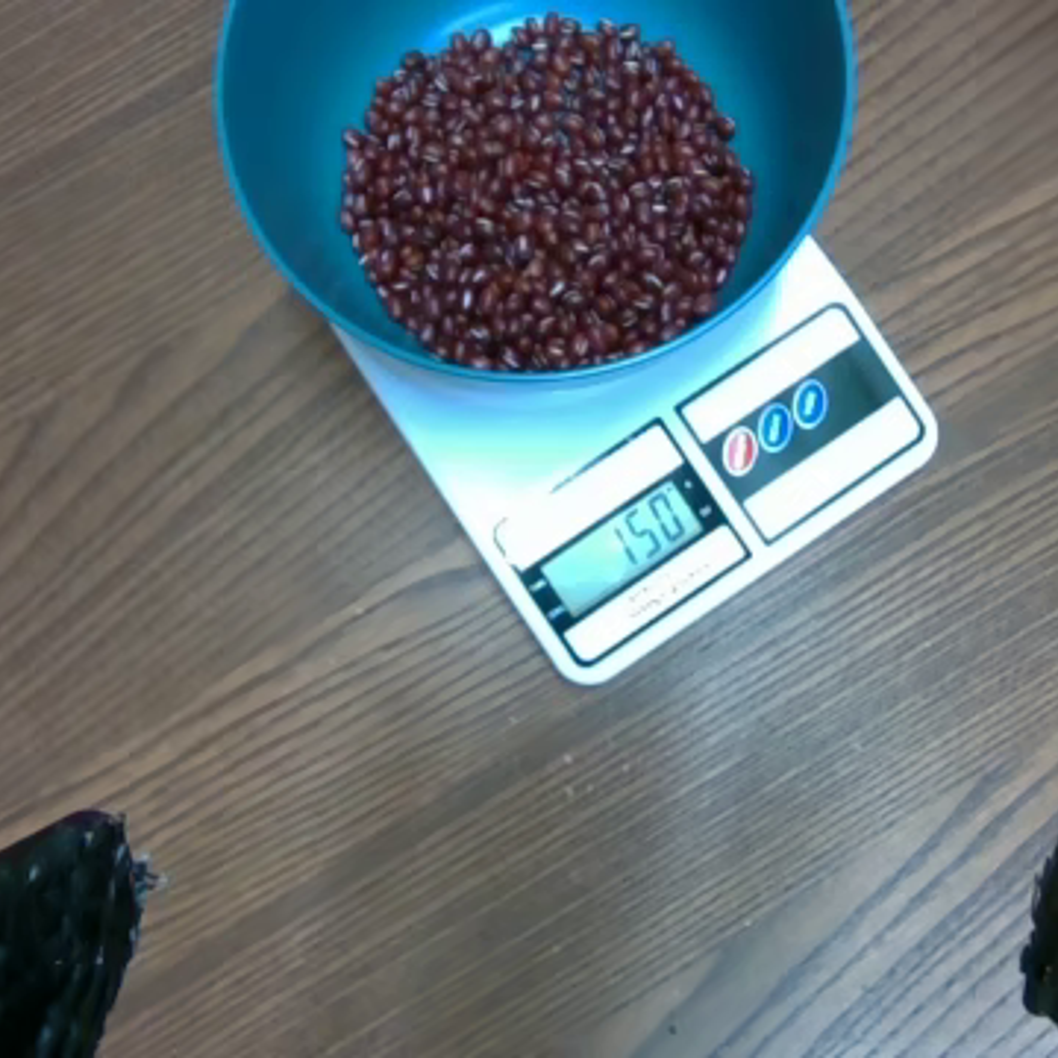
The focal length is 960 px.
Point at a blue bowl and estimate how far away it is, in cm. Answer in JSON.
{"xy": [310, 48], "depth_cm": 27.8}
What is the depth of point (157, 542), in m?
0.33
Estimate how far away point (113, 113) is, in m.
0.36
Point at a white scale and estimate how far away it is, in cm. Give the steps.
Location: (642, 483)
Edges: (458, 516), (835, 270)
Size in pixels = √((835 − 458)² + (516 − 270)²) = 450 px
Real size ≈ 15.1 cm
Distance from the camera = focal length × real size / size in pixels = 960 × 15.1 / 450 = 32.2 cm
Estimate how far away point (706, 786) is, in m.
0.32
